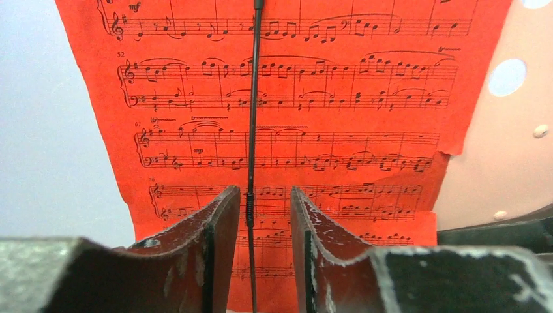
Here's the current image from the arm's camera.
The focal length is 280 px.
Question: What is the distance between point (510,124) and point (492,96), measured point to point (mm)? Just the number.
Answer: 24

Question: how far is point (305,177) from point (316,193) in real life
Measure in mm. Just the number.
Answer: 14

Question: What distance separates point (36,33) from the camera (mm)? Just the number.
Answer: 155

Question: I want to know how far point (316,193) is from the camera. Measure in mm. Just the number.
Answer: 182

